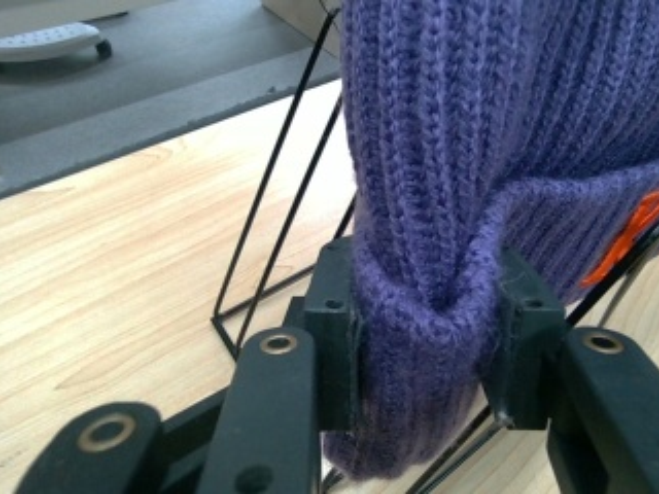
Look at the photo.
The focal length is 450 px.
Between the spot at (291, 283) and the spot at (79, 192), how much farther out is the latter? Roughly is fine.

0.06 m.

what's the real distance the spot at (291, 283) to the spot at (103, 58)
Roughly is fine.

1.67 m.

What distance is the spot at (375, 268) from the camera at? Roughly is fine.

0.08 m.

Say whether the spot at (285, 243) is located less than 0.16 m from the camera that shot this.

No.

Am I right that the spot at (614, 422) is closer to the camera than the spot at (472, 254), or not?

Yes.

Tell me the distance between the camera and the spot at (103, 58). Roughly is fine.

1.63 m.

